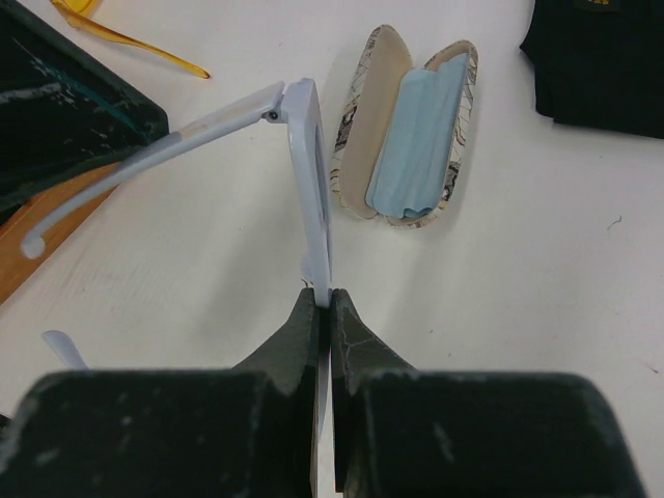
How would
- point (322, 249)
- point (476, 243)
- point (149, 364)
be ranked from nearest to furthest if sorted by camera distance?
point (322, 249) → point (149, 364) → point (476, 243)

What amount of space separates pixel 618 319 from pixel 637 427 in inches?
2.91

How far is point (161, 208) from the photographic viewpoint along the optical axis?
0.326 meters

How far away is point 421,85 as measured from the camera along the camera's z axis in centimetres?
34.0

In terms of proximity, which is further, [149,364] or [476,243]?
[476,243]

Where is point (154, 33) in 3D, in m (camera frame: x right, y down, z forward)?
(-0.167, -0.203, 0.376)

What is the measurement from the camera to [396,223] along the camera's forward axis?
11.74 inches

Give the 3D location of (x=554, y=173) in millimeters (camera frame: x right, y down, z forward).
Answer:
(182, -62, 328)

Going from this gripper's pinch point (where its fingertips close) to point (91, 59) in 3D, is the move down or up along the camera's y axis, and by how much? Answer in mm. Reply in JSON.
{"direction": "up", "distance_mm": 66}

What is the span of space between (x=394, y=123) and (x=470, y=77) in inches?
2.62

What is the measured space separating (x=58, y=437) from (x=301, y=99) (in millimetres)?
87

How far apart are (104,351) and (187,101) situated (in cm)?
21.7

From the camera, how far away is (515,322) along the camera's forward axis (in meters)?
0.295

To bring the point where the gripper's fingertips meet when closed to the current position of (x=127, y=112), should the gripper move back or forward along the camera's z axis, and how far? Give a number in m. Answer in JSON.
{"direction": "back", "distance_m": 0.033}

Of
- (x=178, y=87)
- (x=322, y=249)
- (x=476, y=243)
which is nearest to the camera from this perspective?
(x=322, y=249)

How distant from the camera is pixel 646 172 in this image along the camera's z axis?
0.326 m

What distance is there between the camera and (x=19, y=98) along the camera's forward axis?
94mm

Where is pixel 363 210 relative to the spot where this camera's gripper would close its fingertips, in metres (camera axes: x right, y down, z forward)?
(0.026, -0.047, 0.155)

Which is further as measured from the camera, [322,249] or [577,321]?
[577,321]

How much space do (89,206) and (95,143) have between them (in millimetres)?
241

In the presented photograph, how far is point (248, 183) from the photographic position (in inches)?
13.03

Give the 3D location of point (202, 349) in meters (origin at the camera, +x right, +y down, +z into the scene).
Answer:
(-0.094, 0.072, 0.295)

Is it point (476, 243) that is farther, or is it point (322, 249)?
point (476, 243)

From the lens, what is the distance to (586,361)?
287 mm

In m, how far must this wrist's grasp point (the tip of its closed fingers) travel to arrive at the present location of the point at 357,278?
0.159

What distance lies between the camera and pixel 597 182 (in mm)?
325

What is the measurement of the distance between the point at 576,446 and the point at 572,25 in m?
0.425
